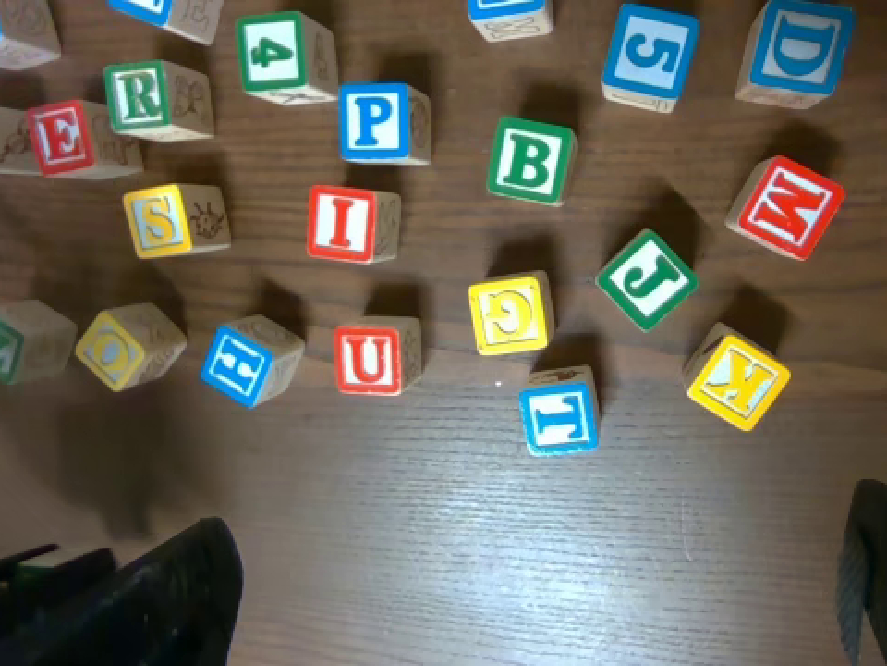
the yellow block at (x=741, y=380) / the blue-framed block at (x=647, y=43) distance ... 0.134 m.
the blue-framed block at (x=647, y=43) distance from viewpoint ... 0.222 m.
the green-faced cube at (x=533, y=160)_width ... 0.032 m.
